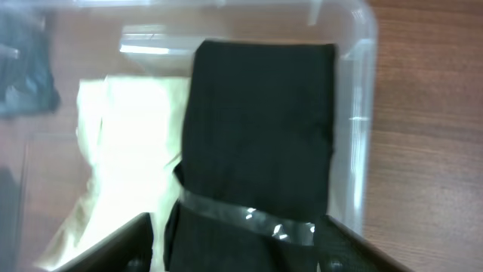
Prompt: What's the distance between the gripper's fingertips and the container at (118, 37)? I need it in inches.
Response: 12.2 inches

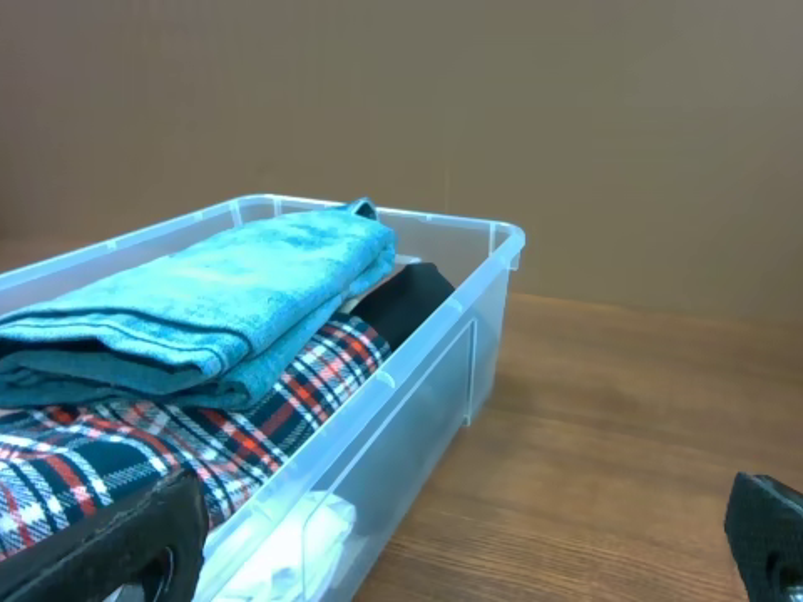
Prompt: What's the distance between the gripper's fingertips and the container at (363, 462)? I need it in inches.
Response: 5.8 inches

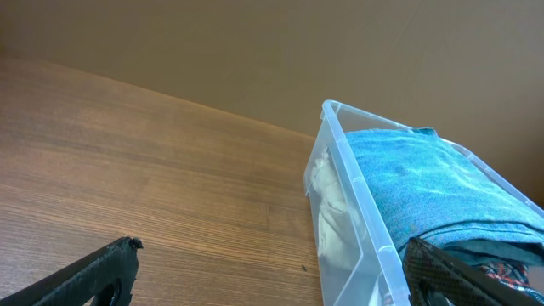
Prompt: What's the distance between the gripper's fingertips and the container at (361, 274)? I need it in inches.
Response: 5.9 inches

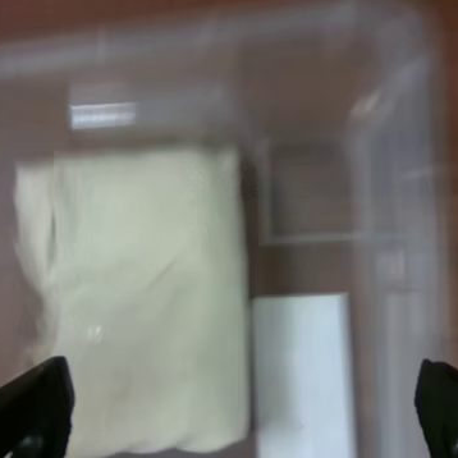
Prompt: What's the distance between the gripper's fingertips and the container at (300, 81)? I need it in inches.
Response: 10.3 inches

